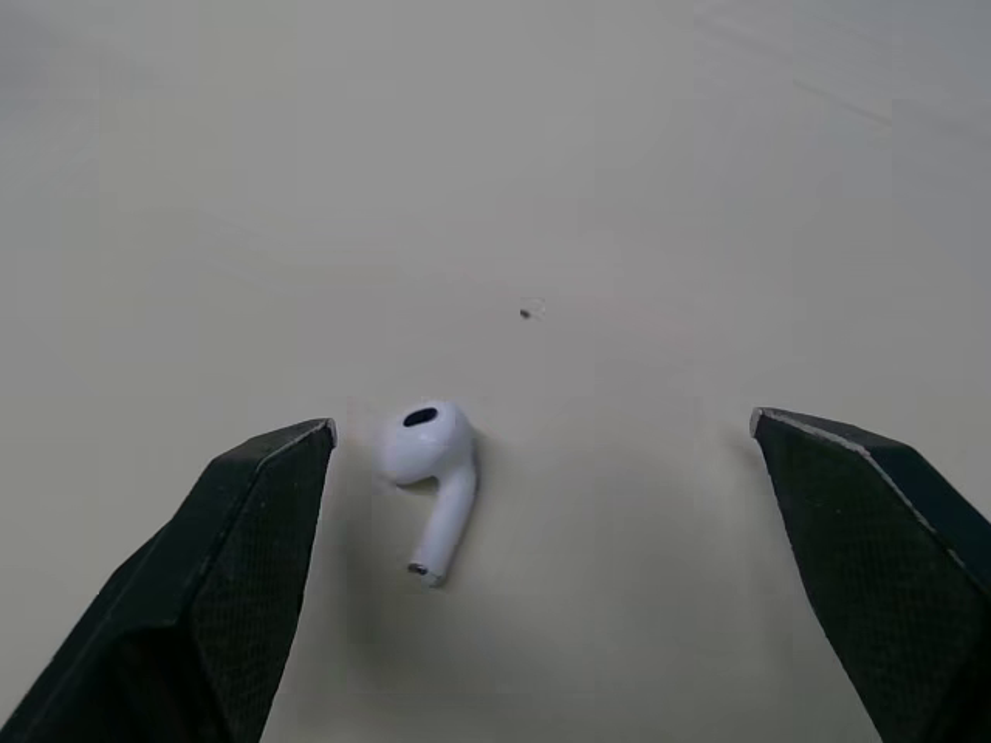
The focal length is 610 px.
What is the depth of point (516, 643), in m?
0.101
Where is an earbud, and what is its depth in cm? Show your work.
Location: (428, 441)
Edge pixels: (423, 404), (438, 584)
Size in pixels = √((438 − 423)² + (584 − 404)²) = 181 px
Physical size ≈ 3.4 cm
Depth = focal length × physical size ÷ size in pixels = 610 × 3.4 ÷ 181 = 11.5 cm
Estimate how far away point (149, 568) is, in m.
0.059
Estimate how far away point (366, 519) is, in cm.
11.0
